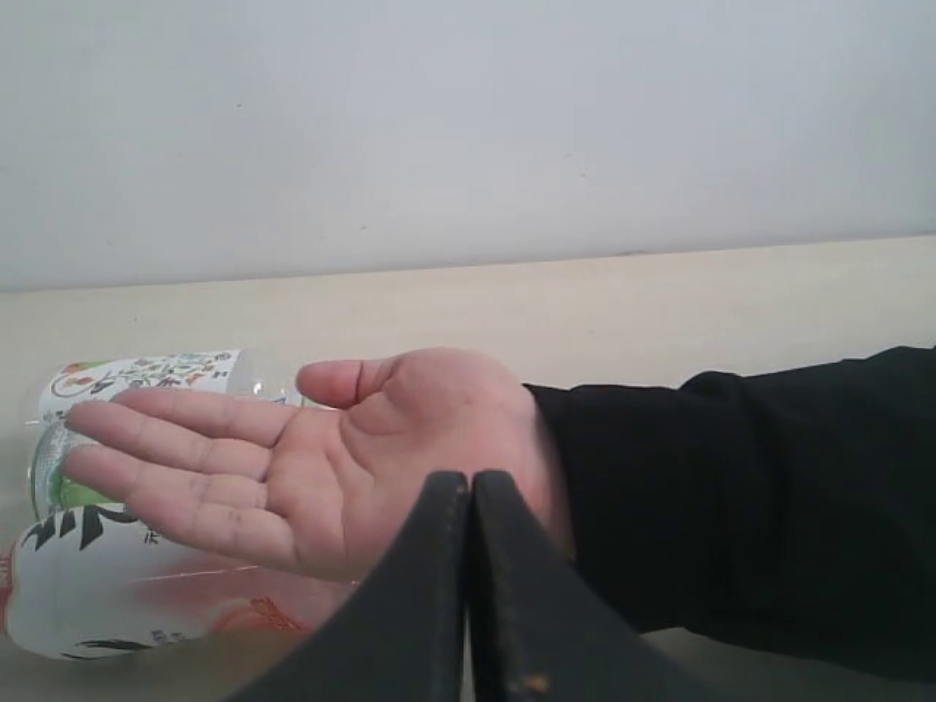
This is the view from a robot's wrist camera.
Would a 160 millimeters advance of the TCP along its approach vector fall short of the black sleeve? True or false?

false

Please estimate how far the bottle at (95, 585) lies ahead of the gripper tips along its pointing axis. In mm, please.

151 millimeters

Work out how much the end effector should move sideways and vertically to point at the bottle at (95, 585). In mm, please.

156 millimeters left / 138 millimeters down

Horizontal alignment with the black sleeve requires moving which way, left or right?

right

